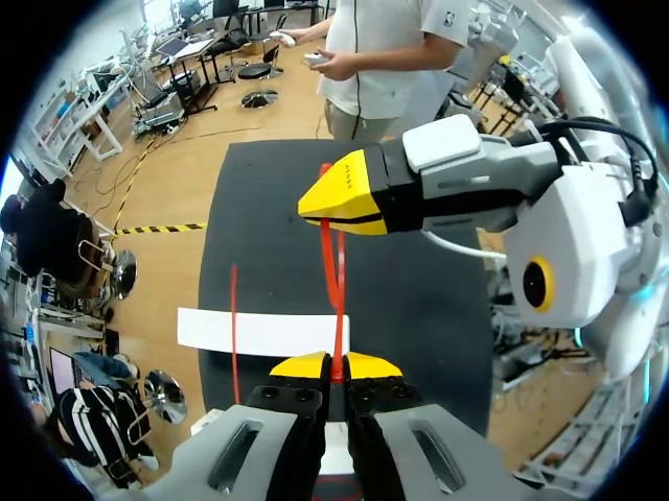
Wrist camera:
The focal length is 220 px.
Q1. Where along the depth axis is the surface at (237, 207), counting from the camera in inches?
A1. 18.4in

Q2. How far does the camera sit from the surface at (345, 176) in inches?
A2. 3.9in

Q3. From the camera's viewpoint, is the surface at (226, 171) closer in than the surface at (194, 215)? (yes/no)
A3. Yes

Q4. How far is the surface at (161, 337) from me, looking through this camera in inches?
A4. 39.0in

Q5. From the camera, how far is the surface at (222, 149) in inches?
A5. 56.5in

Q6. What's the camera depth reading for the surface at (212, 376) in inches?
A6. 13.8in

